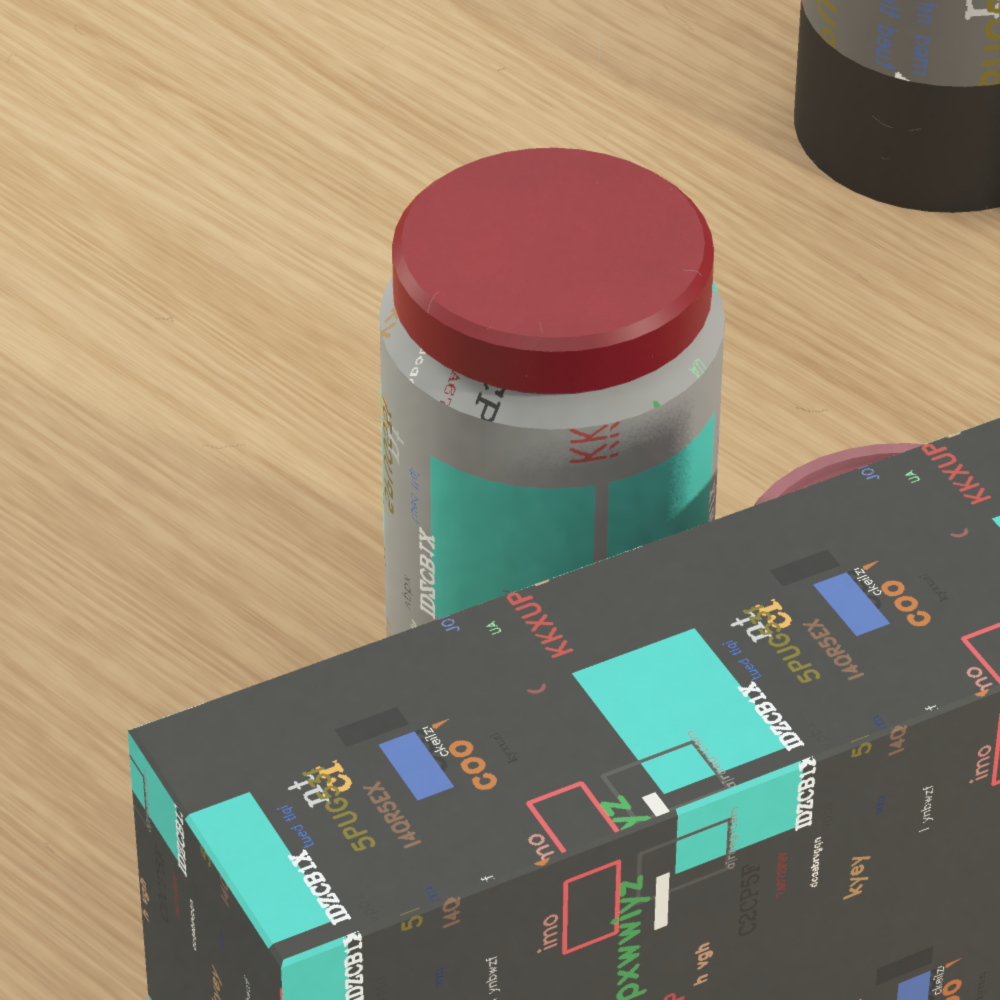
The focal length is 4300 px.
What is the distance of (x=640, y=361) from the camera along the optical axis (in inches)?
33.98

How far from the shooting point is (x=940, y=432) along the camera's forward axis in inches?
40.73

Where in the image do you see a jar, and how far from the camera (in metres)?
[543,376], 0.859 metres

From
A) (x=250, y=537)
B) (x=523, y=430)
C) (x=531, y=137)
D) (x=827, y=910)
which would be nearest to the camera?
(x=827, y=910)

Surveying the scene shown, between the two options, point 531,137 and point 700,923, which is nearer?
point 700,923

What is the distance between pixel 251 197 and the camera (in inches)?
43.36

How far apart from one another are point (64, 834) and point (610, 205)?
0.605 feet

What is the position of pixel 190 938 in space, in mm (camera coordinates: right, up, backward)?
(-53, -75, -739)

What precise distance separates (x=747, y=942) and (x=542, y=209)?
7.68 inches

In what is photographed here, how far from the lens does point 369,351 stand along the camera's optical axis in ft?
3.465

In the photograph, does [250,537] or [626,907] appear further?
[250,537]

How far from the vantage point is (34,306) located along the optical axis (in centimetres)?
106.9

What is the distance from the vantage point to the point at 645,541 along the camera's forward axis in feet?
2.931

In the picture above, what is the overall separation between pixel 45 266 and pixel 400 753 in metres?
0.379

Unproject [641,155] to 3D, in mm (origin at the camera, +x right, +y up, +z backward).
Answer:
(37, 89, -1115)

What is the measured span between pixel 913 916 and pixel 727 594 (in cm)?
6.8

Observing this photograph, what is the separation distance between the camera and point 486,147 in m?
1.117

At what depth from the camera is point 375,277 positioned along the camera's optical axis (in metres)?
1.078
